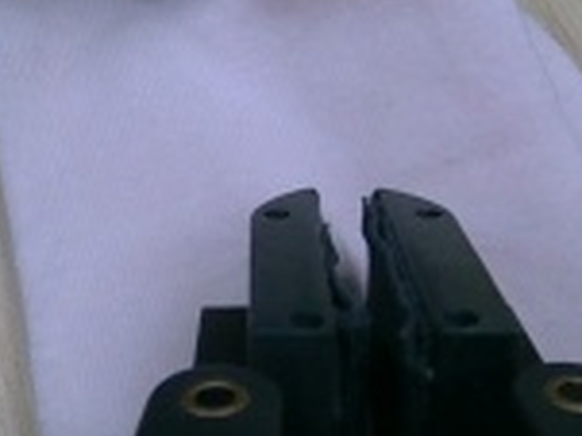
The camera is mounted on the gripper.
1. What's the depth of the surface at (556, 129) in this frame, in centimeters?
10.8 centimeters
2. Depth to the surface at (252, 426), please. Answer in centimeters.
6.1 centimeters
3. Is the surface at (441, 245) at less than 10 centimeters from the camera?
yes
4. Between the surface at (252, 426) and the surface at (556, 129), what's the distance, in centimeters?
6.5 centimeters
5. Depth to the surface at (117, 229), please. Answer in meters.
0.102 meters
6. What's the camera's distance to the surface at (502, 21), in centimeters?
11.6 centimeters
